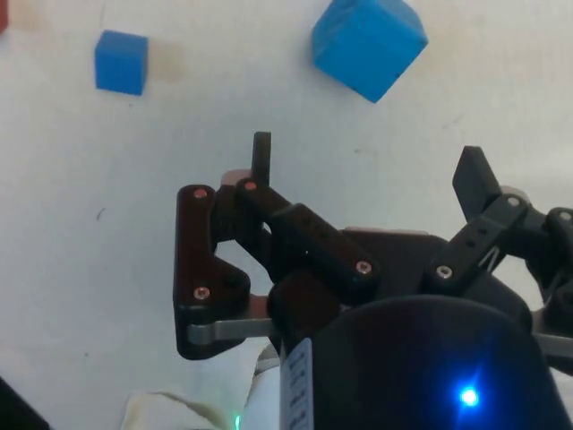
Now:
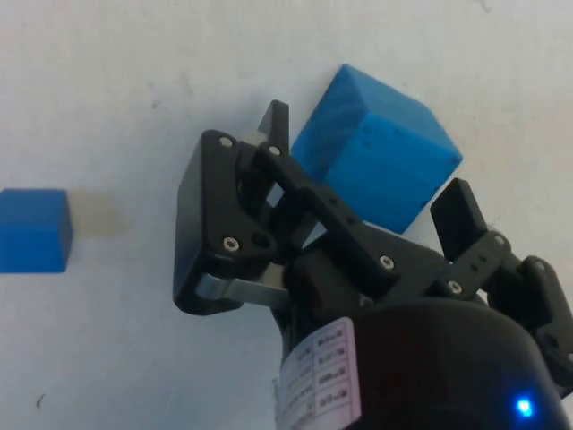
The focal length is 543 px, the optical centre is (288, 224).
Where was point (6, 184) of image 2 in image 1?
[106, 26]
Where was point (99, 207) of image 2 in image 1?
[168, 56]
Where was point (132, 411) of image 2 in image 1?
[165, 237]
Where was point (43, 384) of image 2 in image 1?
[104, 199]
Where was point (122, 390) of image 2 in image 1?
[161, 216]
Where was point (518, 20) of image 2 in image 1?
out of view
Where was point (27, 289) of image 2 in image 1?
[107, 115]
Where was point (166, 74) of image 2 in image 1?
out of view
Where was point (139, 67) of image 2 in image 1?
out of view
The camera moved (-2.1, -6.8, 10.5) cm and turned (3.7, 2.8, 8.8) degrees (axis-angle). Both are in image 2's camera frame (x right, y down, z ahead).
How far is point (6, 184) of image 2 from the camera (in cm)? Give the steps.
Same point in image 1: (106, 26)
Lens distortion: small
With the camera's turn undone = (106, 26) rotated by (-3.7, -2.8, -8.8) degrees = (54, 93)
Disparity in y = 93 − 184 = -91 px
Pixels from centre = 93 − 224 = -131 px
Depth = (focal length × move down − pixels from centre × move ahead) / disparity = (543 × (-6.8) − (-131) × 10.5) / (-91) = (-3692.4 − (-1375.5)) / (-91) = -2316.9 / (-91) = 25.5 cm
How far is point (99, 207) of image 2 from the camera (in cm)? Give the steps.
Same point in image 1: (168, 56)
Lens distortion: small
With the camera's turn undone = (168, 56) rotated by (-3.7, -2.8, -8.8) degrees = (121, 114)
Disparity in y = 114 − 207 = -93 px
Pixels from centre = 114 − 224 = -110 px
Depth = (focal length × move down − pixels from centre × move ahead) / disparity = (543 × (-6.8) − (-110) × 10.5) / (-93) = (-3692.4 − (-1155)) / (-93) = -2537.4 / (-93) = 27.3 cm
